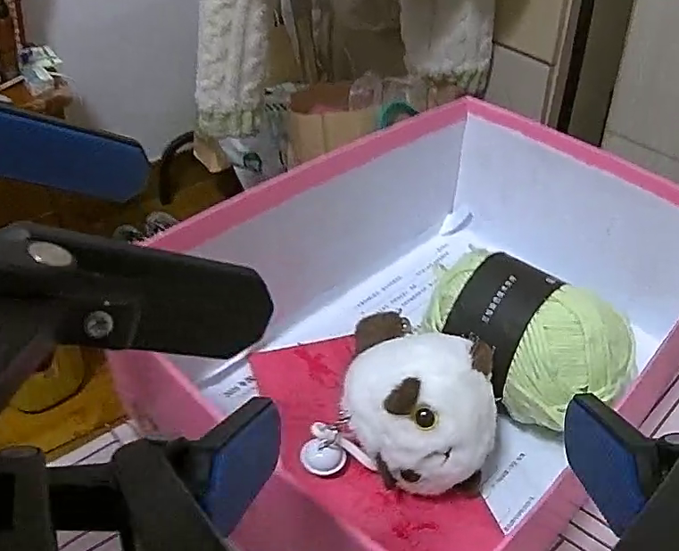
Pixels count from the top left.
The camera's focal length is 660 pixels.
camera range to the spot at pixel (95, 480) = 8.8 centimetres.
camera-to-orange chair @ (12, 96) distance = Not in this picture.
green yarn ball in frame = Yes.
